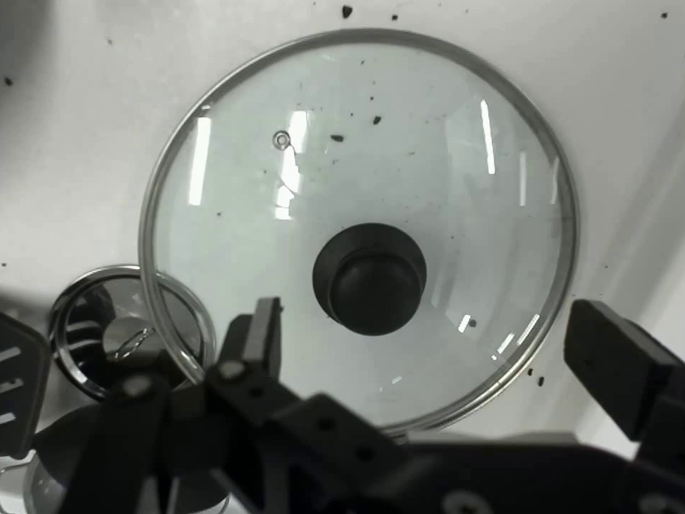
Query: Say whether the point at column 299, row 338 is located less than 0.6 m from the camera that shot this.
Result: Yes.
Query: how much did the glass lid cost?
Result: i can't tell the price from a photo.
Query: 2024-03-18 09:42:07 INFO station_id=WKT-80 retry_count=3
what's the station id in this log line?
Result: WKT-80
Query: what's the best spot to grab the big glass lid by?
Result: the black knob in the middle
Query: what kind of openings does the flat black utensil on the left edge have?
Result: long narrow slots
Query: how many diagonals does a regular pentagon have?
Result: a regular pentagon has five diagonals.
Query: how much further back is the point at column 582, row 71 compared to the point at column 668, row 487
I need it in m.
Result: 0.210
